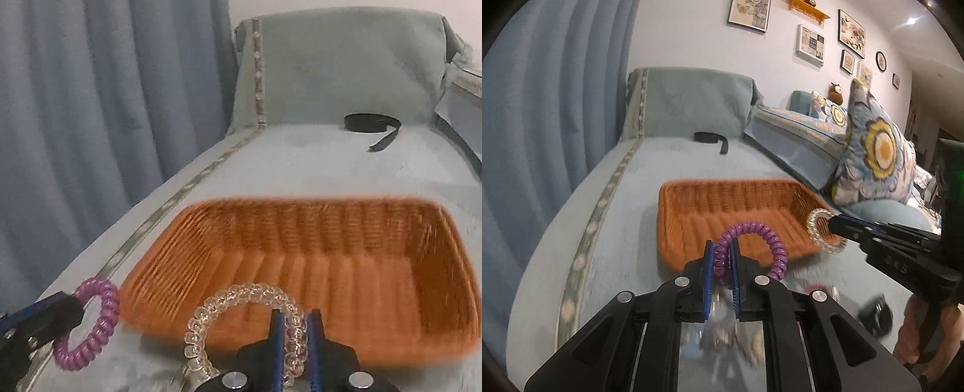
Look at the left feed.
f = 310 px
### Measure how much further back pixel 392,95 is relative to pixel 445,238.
By about 69.4 centimetres.

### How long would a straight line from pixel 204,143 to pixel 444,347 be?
98.5 centimetres

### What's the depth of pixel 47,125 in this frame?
Its depth is about 54.8 centimetres.

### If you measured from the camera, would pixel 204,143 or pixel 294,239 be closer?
The closer one is pixel 294,239.

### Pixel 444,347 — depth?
Around 13.3 centimetres.

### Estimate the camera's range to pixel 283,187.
The depth is 53.3 centimetres.

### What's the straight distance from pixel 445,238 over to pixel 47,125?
The distance is about 70.1 centimetres.

